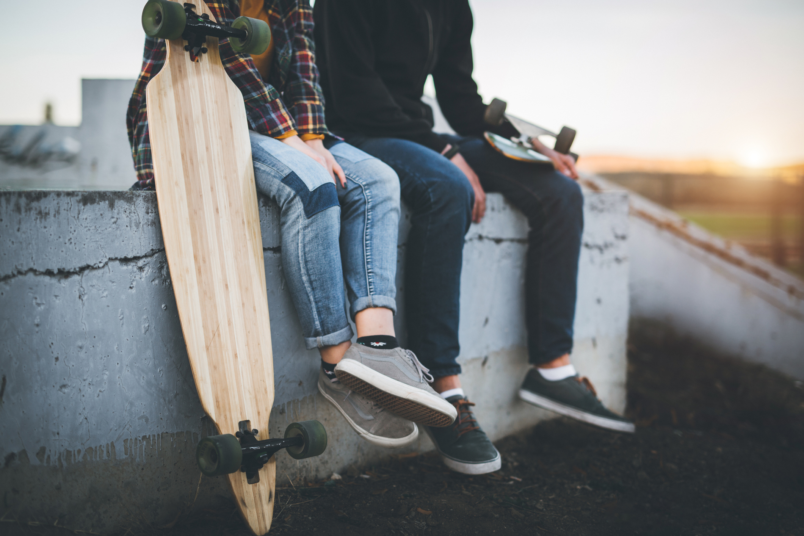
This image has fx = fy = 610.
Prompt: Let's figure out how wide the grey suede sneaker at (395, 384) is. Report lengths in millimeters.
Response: 106 millimeters, roughly.

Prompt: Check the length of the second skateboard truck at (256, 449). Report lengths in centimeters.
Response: It's about 21.6 centimeters long.

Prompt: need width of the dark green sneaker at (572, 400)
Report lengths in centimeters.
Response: Somewhere near 9.8 centimeters.

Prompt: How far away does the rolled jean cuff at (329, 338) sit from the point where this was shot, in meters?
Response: The rolled jean cuff at (329, 338) sits about 1.079 meters away.

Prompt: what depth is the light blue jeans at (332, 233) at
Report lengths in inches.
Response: 42.1 inches from the camera.

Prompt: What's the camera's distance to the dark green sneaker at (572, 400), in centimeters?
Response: I'd say 144.1 centimeters.

